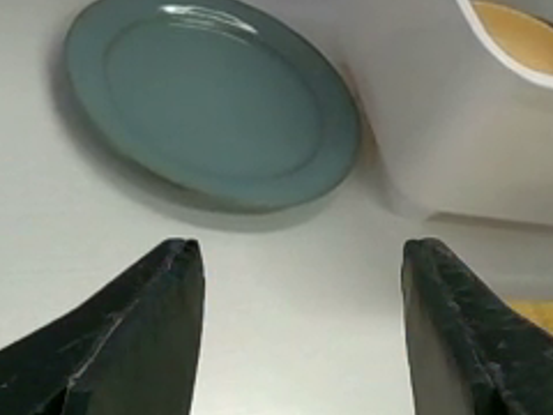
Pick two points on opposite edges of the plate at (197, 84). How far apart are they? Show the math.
True size ≈ 21.5 cm
Edges: (75, 26), (351, 164)
Size in pixels = sqrt((351 - 75)^2 + (164 - 26)^2) = 309 px
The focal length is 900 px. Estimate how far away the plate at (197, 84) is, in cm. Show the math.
Depth = focal length * true size / size in pixels = 900 * 21.5 / 309 = 62.6 cm
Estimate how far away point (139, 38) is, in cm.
65.6
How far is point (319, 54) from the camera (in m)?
0.71
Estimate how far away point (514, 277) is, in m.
0.66
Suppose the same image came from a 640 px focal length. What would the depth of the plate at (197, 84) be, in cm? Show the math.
Depth = focal length * true size / size in pixels = 640 * 21.5 / 309 = 44.5 cm
